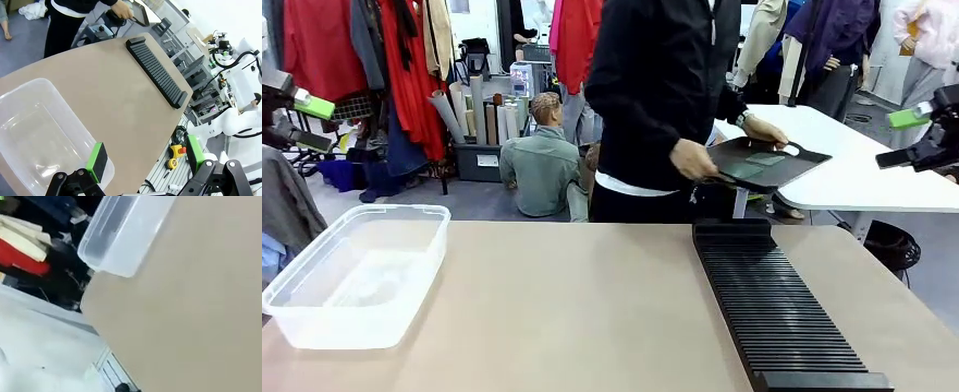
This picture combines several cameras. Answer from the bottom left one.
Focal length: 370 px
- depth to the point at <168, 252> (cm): 83.8
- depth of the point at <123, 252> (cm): 86.9
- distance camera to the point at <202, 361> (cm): 62.3
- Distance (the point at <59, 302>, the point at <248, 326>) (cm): 220.0
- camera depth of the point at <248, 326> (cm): 56.8
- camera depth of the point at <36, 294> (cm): 264.5
